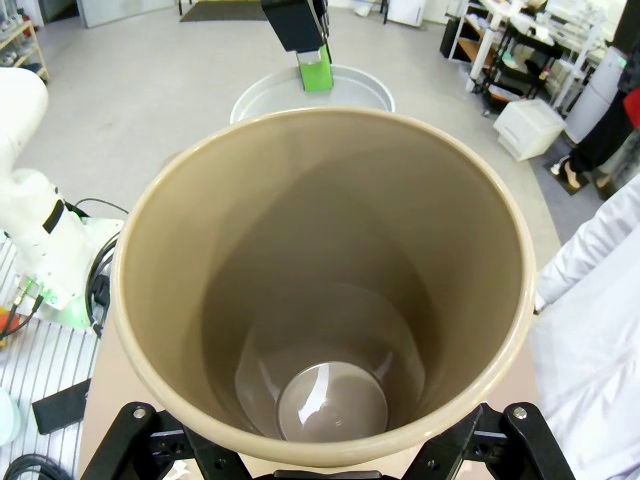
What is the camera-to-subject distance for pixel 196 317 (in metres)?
0.115

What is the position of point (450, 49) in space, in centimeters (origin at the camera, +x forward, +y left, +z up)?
(267.2, -108.5, 171.3)

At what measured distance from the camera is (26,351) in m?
0.497

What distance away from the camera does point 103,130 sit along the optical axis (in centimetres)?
186.0

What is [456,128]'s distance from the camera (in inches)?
85.18

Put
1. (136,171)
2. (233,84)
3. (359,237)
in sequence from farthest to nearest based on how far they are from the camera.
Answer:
1. (233,84)
2. (136,171)
3. (359,237)

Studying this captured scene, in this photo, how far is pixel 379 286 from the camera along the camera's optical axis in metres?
0.150

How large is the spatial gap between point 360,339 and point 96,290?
1.871 ft

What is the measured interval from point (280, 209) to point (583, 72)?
3.054 metres

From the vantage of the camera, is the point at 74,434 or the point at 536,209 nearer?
the point at 74,434

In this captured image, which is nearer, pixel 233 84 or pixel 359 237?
pixel 359 237

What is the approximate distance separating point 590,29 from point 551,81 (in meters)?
0.644

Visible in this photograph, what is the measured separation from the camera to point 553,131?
185.6 cm

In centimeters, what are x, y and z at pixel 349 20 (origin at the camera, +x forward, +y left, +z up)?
(294.6, -23.6, 214.4)

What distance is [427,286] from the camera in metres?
0.131

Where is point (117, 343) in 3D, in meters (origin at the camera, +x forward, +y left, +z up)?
(0.408, 0.268, -0.123)

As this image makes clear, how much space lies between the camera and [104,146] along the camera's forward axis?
1.788 meters

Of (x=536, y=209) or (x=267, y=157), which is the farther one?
(x=536, y=209)

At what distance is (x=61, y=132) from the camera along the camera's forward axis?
1.839 m

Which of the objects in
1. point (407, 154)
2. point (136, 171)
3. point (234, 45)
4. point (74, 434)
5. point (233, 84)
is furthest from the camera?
point (234, 45)

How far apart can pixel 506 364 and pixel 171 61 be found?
2918mm

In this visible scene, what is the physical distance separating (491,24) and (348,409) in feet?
8.794

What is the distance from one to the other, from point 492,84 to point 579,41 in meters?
0.840
